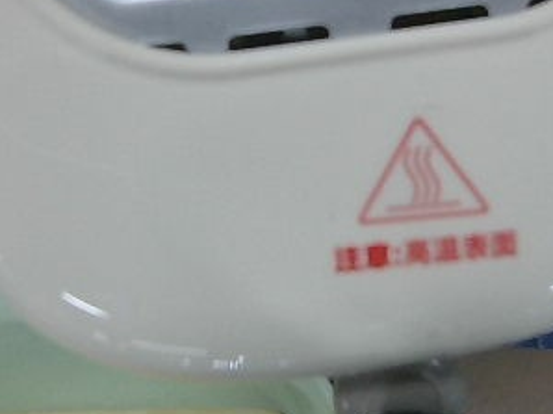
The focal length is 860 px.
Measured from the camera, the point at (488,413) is 29.6 centimetres away.
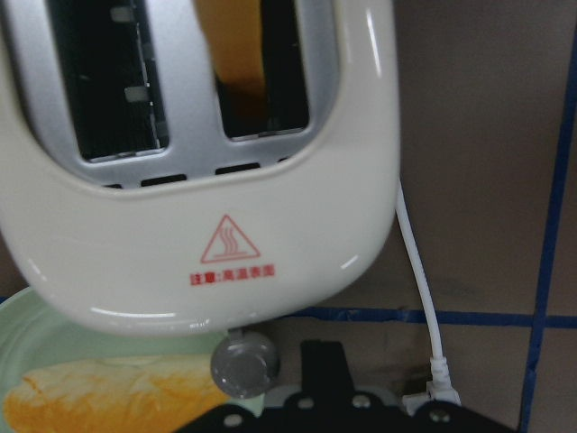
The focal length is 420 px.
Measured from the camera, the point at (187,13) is 11.8 centimetres away.
